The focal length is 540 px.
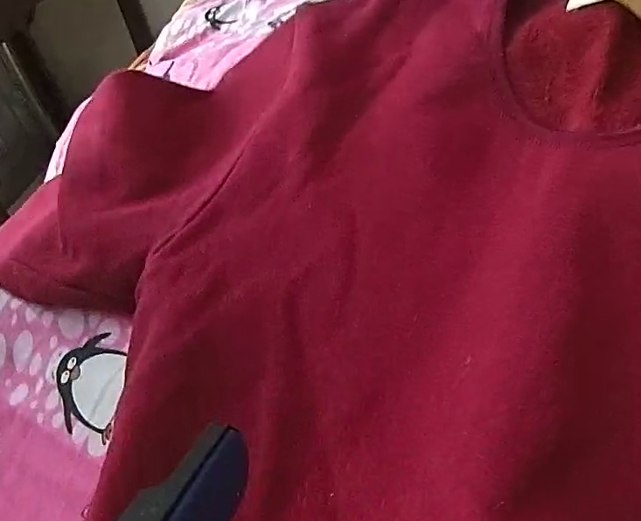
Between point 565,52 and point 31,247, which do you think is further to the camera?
point 31,247

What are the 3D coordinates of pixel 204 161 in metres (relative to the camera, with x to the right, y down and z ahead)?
(-0.057, -0.047, 0.254)

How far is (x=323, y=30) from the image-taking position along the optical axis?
0.25 metres

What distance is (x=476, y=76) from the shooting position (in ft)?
0.67

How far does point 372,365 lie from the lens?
16.9 cm

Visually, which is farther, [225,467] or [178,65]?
[178,65]

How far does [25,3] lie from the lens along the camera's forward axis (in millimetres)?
1318

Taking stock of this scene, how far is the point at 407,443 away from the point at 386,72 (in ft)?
0.52

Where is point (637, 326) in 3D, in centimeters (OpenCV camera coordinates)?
(9.0, 1.9, 13.5)

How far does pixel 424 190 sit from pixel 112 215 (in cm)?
14.8

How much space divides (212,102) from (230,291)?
0.13m

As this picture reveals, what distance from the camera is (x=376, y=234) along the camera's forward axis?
0.19m

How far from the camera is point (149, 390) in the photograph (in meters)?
0.18

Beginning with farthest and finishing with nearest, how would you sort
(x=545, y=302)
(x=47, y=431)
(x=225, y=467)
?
1. (x=47, y=431)
2. (x=545, y=302)
3. (x=225, y=467)

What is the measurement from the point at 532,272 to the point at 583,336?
0.03 metres

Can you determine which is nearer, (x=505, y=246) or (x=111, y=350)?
(x=505, y=246)

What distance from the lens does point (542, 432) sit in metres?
0.13

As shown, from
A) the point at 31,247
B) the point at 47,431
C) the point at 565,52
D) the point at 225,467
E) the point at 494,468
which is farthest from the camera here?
the point at 31,247

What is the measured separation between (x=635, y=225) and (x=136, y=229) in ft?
0.66

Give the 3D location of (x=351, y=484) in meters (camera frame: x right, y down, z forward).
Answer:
(0.007, 0.068, 0.154)

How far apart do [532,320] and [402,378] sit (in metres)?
0.04

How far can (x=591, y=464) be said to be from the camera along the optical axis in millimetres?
122

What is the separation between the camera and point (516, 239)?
0.17 m
